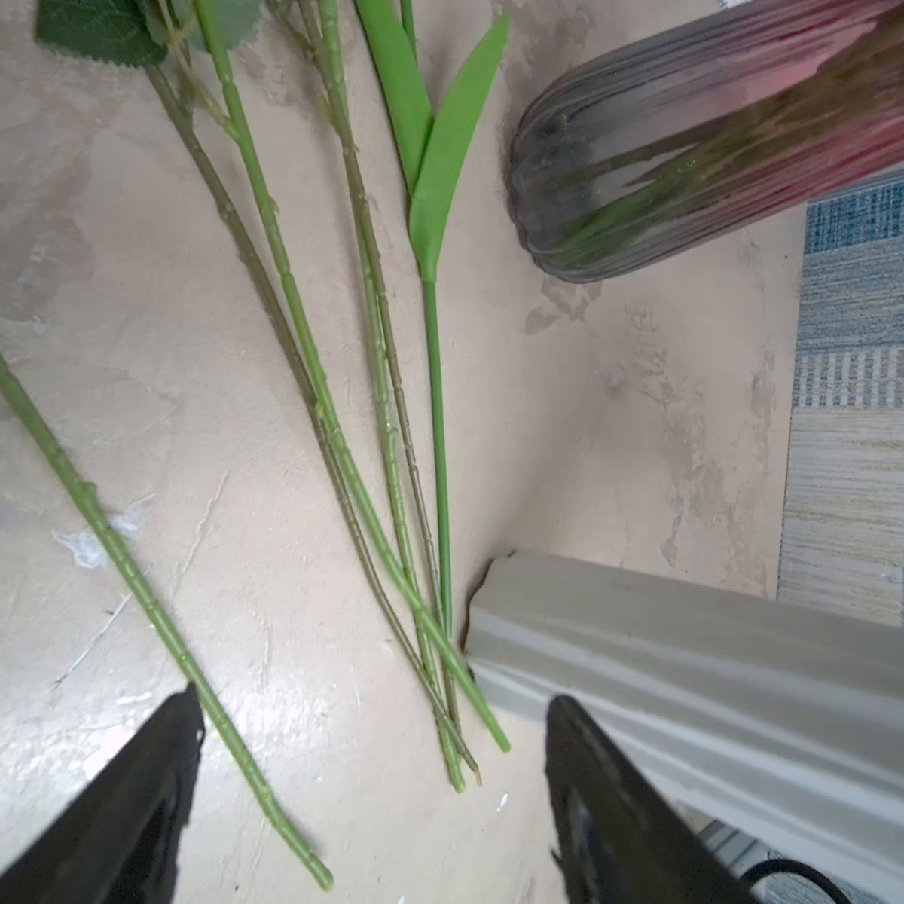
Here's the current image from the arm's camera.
As seen from the wrist camera, should the big leaf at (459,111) be pushed left or right so that it lines up with the gripper? left
What's the vertical direction in the image for the gripper to retreat from the big leaf? down
